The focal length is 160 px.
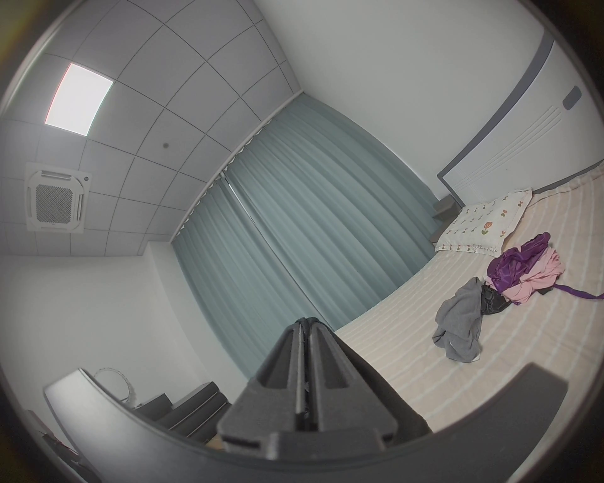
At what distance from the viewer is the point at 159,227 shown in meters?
2.124

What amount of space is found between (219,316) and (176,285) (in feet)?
2.905

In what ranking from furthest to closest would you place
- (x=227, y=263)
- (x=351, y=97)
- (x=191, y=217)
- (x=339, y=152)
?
1. (x=191, y=217)
2. (x=227, y=263)
3. (x=339, y=152)
4. (x=351, y=97)

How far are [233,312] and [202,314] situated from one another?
688mm

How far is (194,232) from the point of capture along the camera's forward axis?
7.584 ft

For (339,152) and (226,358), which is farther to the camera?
(226,358)

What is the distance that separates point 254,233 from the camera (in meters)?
1.923

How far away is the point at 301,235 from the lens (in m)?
1.736

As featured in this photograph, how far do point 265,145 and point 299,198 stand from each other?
944 mm

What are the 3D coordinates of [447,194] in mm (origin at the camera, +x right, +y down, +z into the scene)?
(1319, -432, 1132)

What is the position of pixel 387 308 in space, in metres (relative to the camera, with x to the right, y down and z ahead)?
(0.581, 0.449, 0.980)

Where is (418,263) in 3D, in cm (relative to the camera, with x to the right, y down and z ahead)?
(112.5, 20.1, 135.1)

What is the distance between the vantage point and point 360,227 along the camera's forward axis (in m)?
1.550

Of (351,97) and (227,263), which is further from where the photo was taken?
(227,263)

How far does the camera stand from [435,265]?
916mm

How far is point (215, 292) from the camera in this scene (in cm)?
210.3

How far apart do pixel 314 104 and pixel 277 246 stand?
189.7cm

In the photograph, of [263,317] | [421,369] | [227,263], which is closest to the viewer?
[421,369]

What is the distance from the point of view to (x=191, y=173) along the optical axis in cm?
186.1

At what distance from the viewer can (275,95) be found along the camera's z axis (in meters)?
1.667

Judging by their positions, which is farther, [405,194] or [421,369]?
[405,194]

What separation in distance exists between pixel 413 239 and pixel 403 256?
19.9cm

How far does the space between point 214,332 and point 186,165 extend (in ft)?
7.864
